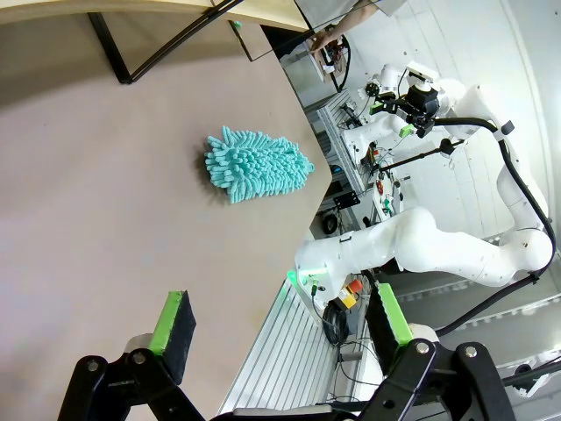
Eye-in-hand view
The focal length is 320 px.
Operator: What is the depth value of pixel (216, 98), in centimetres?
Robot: Approximately 52.7 centimetres.
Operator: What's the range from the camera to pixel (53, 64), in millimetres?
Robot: Its depth is about 263 millimetres.
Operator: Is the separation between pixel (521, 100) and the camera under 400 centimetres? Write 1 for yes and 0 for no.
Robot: 1
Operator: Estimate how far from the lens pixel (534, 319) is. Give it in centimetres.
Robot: That's 234.0 centimetres.
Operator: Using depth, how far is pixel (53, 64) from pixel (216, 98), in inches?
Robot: Straight line: 11.9 inches.
